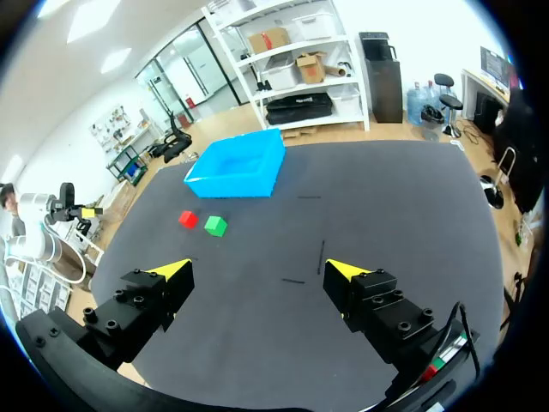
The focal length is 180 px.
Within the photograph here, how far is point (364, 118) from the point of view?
145.0cm

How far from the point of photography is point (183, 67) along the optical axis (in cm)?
294.0

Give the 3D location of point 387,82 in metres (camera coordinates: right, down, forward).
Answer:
(1.153, -1.102, 1.145)

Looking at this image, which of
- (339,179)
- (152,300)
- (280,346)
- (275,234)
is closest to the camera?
(152,300)

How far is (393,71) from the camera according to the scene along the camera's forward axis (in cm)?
101.8

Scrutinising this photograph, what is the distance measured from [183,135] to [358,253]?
232.0cm

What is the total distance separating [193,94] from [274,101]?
275.8 cm

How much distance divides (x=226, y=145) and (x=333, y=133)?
5.029ft

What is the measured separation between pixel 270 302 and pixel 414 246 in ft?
0.782

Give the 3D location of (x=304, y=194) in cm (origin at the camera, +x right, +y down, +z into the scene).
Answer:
(7.8, -1.1, 35.7)

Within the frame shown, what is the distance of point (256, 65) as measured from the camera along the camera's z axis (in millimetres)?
1681

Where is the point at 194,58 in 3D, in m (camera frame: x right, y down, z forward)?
(-1.493, -2.998, 2.772)

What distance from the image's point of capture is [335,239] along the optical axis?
0.269m

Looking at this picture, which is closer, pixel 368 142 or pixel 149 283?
pixel 149 283

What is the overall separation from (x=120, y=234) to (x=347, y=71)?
2.026m

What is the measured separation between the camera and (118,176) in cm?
304.2

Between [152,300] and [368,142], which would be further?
[368,142]

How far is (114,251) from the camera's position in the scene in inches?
20.05

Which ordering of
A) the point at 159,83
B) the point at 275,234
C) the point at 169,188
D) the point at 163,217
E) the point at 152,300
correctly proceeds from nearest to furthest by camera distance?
1. the point at 152,300
2. the point at 275,234
3. the point at 163,217
4. the point at 169,188
5. the point at 159,83

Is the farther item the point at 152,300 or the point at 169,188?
the point at 169,188

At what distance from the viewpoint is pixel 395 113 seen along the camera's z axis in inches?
53.53

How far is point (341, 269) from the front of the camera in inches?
3.48

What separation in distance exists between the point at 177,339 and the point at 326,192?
1.329ft
